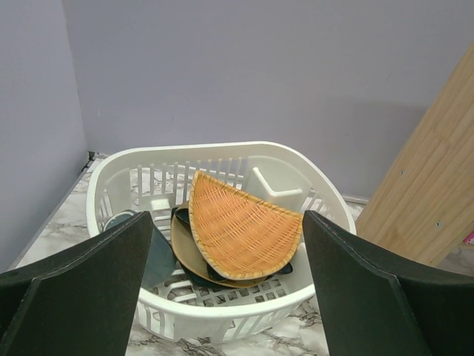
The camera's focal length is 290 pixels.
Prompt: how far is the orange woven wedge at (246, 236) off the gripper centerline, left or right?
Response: I'd say 0.8 in right.

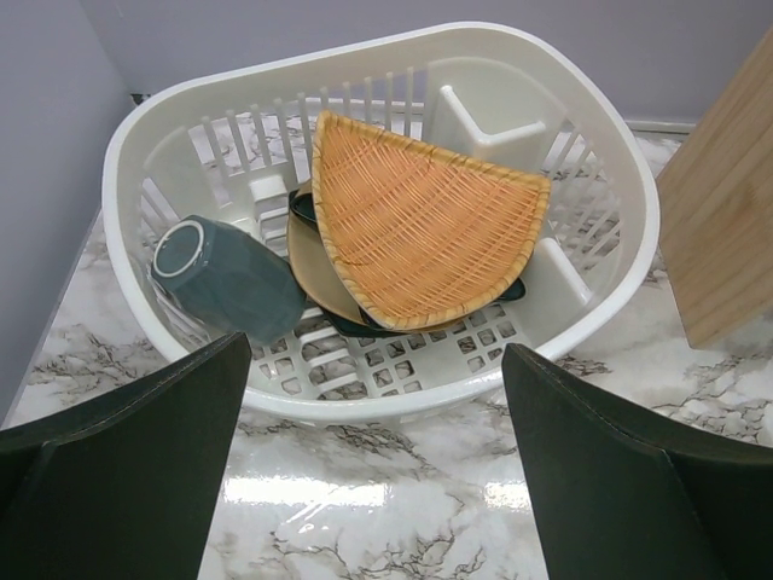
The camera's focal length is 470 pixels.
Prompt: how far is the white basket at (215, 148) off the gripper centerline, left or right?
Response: I'd say 6.1 in left.

